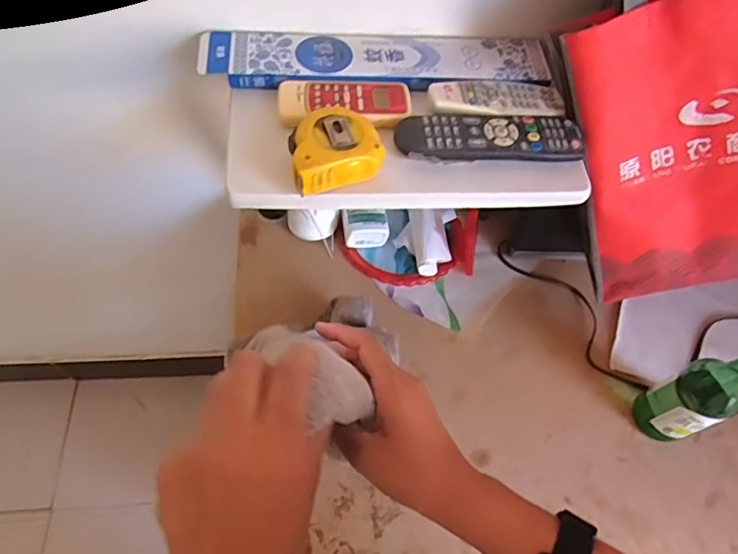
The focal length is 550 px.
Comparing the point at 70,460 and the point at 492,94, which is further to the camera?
the point at 70,460

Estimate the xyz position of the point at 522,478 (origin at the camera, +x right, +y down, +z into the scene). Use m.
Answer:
(0.173, 0.227, 0.616)

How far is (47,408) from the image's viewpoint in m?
1.40

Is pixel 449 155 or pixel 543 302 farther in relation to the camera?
pixel 543 302

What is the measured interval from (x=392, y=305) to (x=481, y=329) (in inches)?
4.70

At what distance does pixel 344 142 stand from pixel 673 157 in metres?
0.35

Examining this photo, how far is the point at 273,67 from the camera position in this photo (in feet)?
1.81

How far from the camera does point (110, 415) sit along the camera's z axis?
4.647 ft

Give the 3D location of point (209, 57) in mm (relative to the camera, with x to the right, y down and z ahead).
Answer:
(-162, -222, 553)

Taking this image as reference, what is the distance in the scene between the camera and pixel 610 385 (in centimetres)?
69.5

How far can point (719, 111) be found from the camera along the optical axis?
20.90 inches

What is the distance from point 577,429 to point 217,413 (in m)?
0.53

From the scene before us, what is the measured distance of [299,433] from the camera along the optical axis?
0.855 ft

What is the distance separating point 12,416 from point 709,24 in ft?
5.29

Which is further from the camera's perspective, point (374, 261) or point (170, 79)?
point (374, 261)

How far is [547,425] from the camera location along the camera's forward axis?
65.2 centimetres

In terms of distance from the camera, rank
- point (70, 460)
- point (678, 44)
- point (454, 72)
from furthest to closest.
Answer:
point (70, 460), point (454, 72), point (678, 44)

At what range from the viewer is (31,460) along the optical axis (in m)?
1.38

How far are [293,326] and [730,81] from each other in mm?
513

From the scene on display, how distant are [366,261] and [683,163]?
0.39 m

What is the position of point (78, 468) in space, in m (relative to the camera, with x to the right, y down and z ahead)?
(-0.722, 0.475, 1.360)

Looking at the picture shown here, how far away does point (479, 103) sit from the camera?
555mm

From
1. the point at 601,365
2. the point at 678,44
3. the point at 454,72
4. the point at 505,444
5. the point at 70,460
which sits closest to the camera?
the point at 678,44
